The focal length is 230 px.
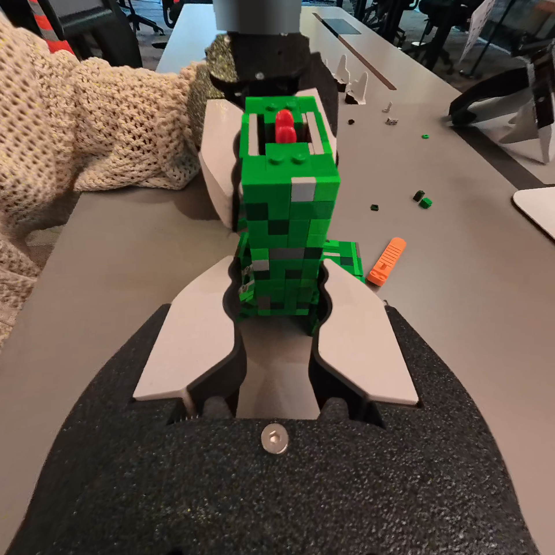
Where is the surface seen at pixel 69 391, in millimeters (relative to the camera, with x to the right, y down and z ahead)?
(-149, 81, 166)

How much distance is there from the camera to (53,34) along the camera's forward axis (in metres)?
1.53

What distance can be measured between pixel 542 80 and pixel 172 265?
53.5 centimetres

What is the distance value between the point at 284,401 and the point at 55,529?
14.2cm

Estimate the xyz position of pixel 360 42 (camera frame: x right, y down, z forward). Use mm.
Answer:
(292, -827, 818)

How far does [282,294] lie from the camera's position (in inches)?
5.17

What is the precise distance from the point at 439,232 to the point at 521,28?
221.29 inches

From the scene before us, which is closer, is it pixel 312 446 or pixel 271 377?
pixel 312 446

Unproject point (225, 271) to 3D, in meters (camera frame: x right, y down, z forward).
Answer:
(-0.025, -0.003, 0.110)

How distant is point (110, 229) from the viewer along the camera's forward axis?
25.3cm

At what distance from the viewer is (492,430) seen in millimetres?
162

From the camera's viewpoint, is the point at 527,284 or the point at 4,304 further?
the point at 527,284

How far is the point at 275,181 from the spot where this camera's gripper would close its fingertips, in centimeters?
7.2

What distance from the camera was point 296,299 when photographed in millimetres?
136

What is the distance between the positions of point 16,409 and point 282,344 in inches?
7.43

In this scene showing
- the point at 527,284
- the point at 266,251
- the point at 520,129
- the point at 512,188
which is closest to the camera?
the point at 266,251

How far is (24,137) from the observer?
8.94 inches

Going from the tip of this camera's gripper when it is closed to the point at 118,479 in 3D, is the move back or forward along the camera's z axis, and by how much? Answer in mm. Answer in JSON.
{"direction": "back", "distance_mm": 100}

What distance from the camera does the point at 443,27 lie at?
2.21 meters

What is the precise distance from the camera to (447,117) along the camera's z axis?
1.427 ft

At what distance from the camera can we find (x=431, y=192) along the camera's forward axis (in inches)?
12.13

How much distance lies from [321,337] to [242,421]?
0.04 metres

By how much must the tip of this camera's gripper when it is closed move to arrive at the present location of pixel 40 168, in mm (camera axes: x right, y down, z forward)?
(-248, -104, 100)

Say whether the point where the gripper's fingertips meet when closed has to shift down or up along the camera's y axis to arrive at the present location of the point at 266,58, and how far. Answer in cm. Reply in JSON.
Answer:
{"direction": "up", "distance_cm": 14.2}

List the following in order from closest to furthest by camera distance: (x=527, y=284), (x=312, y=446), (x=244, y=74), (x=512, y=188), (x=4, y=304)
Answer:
(x=312, y=446) < (x=244, y=74) < (x=4, y=304) < (x=527, y=284) < (x=512, y=188)

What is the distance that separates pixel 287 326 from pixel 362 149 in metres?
0.32

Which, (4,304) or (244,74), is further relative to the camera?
(4,304)
